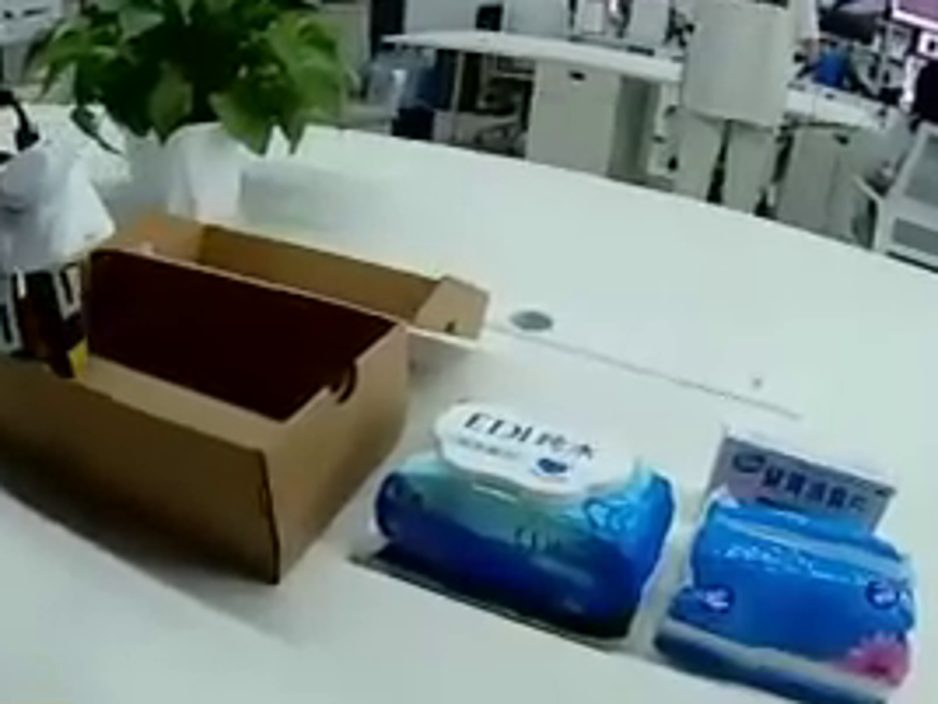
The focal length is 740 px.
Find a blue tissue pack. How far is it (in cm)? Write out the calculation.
Position in the image: (530, 516)
Edges: (393, 470), (655, 557)
Span in pixels = √((655 − 393)² + (557 − 470)²) = 276 px
True span ≈ 14.2 cm
Depth = focal length × true span / span in pixels = 740 × 14.2 / 276 = 38.1 cm
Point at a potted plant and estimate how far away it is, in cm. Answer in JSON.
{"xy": [211, 68], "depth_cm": 71.1}
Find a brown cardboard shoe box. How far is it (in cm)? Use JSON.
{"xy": [232, 401], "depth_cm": 51.7}
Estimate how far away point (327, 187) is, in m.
0.99
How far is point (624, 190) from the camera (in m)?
1.13
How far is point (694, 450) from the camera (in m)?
0.52
